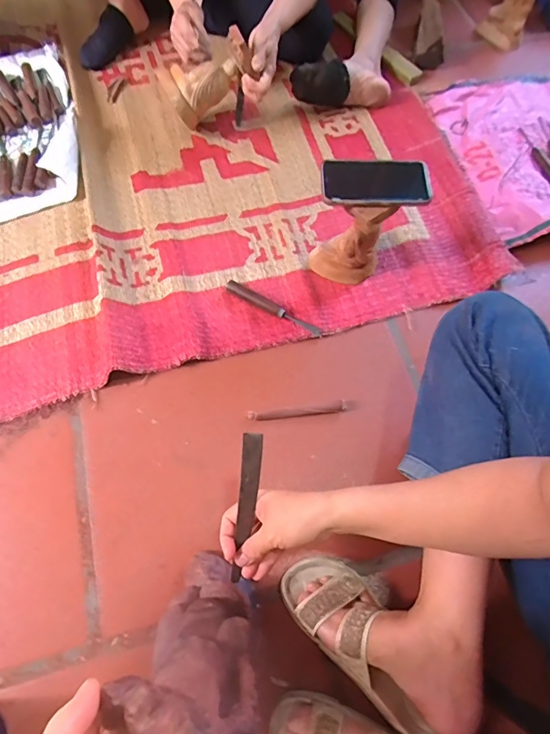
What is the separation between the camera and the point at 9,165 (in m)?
0.819

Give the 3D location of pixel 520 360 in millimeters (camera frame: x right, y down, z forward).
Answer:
(247, -6, 440)

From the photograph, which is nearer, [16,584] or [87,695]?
[87,695]

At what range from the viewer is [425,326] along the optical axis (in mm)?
704

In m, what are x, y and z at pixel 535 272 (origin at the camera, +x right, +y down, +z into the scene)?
(0.451, -0.164, 0.759)

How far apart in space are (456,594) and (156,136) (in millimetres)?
930

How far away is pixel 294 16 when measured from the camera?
2.606ft

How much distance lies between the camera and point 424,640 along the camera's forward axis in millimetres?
426

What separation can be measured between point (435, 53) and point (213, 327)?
781 mm

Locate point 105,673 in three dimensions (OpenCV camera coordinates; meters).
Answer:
(-0.197, 0.356, 0.510)

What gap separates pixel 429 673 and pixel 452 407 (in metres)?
0.257

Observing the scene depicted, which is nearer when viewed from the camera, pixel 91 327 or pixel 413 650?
pixel 413 650

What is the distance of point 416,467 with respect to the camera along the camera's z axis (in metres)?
0.487

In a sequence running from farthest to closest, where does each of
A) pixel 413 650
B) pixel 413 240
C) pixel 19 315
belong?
pixel 413 240 > pixel 19 315 > pixel 413 650

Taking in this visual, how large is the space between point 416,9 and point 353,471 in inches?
40.63

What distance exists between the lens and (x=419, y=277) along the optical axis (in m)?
0.756

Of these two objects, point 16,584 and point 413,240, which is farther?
point 413,240

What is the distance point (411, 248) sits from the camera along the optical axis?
77.9 cm

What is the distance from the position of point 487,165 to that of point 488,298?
50.5 cm

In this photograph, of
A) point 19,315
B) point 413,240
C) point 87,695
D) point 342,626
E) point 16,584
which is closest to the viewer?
point 87,695

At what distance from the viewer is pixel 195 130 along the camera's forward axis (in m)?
0.892

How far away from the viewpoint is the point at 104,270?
713mm

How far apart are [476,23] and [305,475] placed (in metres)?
1.096
